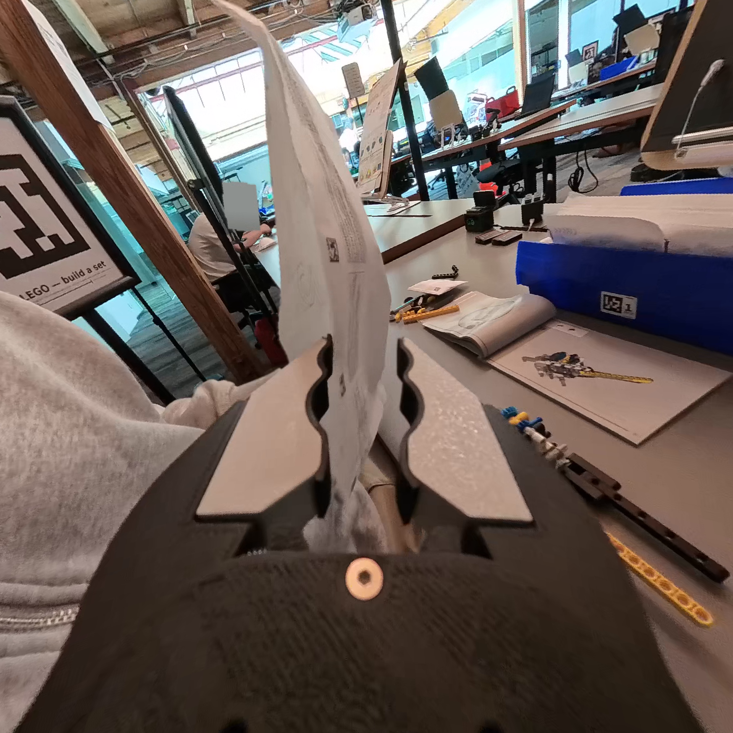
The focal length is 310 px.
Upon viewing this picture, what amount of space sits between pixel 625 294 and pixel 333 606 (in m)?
0.453

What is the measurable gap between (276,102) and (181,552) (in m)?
0.140

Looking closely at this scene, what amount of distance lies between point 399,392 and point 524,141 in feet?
7.557

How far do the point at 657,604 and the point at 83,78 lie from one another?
7.214 m

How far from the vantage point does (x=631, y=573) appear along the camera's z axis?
20.3 cm

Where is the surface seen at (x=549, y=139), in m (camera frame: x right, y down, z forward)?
(1.170, -1.448, 1.962)

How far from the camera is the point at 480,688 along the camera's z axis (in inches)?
1.56

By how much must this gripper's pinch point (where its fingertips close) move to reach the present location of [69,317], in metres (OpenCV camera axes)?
(-0.510, -0.070, 0.375)

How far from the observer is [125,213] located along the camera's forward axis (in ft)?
5.088

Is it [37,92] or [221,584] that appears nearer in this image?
[221,584]

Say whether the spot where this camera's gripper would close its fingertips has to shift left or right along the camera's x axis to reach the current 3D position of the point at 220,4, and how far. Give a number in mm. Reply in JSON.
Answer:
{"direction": "left", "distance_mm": 56}

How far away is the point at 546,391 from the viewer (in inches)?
13.38

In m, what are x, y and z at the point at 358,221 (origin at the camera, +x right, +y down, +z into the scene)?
(-0.004, -0.062, 0.132)

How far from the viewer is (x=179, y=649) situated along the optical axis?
0.043m

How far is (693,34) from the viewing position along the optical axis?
391 mm

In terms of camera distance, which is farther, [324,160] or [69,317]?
[69,317]

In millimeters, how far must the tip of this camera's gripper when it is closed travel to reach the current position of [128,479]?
184

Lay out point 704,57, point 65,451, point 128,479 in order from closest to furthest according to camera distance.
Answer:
point 65,451
point 128,479
point 704,57

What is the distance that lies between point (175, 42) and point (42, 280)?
6.454 metres

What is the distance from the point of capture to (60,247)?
531 millimetres

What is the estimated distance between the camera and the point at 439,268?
74.6 cm

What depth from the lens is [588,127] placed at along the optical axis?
5.279 ft

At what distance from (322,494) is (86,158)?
2.105m

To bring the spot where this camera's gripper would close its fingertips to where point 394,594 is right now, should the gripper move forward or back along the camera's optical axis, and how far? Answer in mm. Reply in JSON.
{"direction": "back", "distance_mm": 104}

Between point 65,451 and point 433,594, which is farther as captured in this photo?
point 65,451

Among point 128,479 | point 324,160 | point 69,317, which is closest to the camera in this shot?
point 324,160

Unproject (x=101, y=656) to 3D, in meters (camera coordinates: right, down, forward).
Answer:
(-0.039, 0.042, 0.045)
